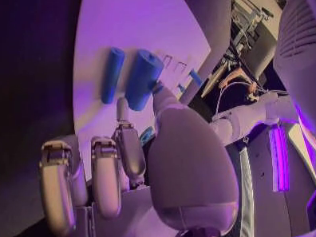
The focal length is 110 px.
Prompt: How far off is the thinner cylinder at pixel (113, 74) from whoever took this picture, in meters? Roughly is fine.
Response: 0.09 meters.

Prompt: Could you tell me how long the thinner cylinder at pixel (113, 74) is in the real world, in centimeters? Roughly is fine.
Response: 5 centimeters.

